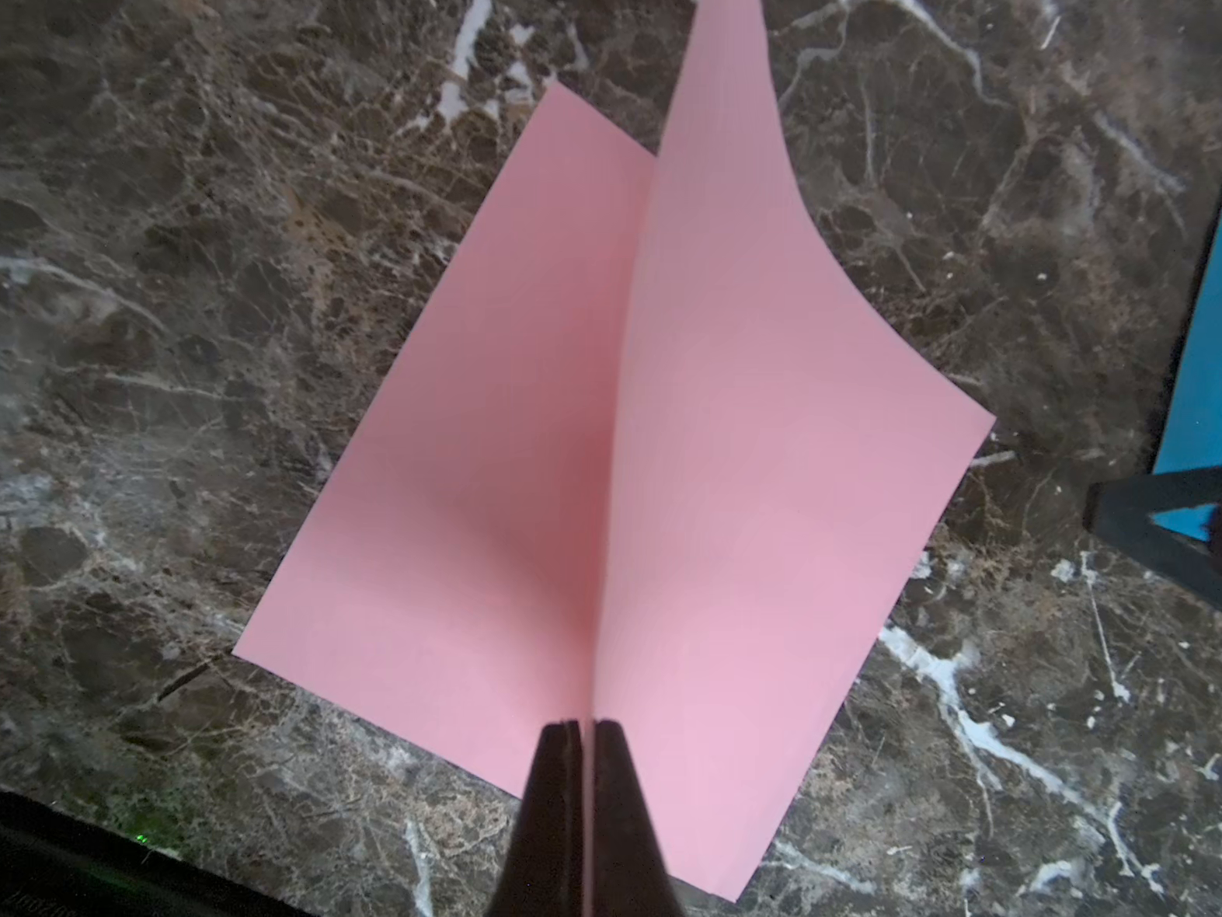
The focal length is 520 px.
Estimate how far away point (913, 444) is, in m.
0.190
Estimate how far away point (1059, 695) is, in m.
0.204
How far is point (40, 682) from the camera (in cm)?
14.8
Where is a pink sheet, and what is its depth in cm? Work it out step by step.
Pixel: (530, 497)
Endpoints: (485, 778), (797, 189)
Apparent size = √((797 − 485)² + (778 − 189)²) = 667 px
True size ≈ 21.1 cm
Distance = focal length × true size ÷ apparent size = 520 × 21.1 ÷ 667 = 16.4 cm
